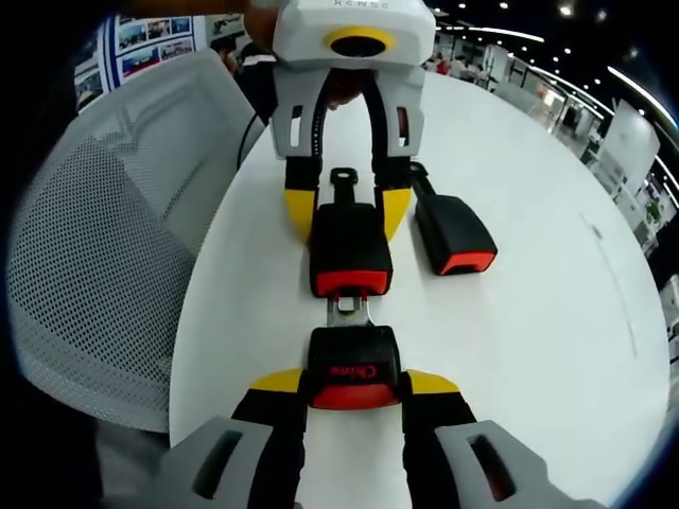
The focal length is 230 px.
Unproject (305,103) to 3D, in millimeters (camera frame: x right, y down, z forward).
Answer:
(-24, -93, 106)

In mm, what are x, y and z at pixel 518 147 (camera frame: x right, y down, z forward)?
(407, -274, 366)

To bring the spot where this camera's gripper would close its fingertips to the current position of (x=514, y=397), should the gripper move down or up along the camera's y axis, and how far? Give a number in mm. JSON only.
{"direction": "down", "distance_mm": 41}

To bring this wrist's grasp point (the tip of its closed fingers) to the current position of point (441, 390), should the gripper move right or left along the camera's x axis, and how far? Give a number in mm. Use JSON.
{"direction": "right", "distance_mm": 36}

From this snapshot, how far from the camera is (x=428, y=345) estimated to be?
14.2cm

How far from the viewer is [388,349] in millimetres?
112

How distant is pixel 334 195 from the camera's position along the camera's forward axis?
21.5 centimetres

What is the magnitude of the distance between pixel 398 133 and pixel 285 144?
7.2cm

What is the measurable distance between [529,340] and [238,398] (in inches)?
9.10

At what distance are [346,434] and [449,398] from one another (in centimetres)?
7.5

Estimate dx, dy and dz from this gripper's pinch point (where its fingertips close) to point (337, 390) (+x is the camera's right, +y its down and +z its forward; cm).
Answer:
(-0.8, 0.1, -2.7)

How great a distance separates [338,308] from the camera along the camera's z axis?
5.65 inches

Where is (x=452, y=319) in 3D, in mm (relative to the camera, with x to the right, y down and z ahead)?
(79, 42, 151)

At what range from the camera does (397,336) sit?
0.145 m

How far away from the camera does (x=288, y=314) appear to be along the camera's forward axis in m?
0.153

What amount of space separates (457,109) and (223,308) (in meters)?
0.685

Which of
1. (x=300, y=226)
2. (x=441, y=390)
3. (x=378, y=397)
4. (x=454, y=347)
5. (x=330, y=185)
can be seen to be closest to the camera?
(x=441, y=390)

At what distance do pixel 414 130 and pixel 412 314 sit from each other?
4.99 inches

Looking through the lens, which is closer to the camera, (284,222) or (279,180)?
(284,222)

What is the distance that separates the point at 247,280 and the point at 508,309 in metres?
0.219

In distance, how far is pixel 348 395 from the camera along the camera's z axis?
0.320 feet

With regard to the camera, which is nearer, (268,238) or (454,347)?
(454,347)

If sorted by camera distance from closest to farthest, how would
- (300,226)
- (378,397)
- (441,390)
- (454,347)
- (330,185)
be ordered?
(441,390) < (378,397) < (454,347) < (300,226) < (330,185)

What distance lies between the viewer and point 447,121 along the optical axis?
385 mm

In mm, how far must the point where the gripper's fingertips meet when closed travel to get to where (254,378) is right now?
67

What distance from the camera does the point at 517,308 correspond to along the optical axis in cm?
15.5
